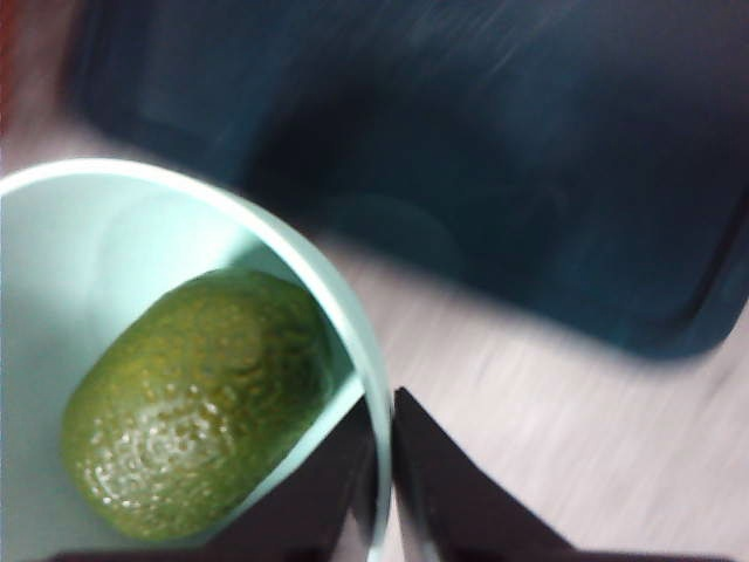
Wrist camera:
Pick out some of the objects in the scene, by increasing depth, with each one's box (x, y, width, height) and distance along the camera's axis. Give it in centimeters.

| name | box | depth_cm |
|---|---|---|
| green avocado | [61, 268, 270, 273] | 11.1 |
| dark blue tray | [70, 0, 679, 358] | 17.9 |

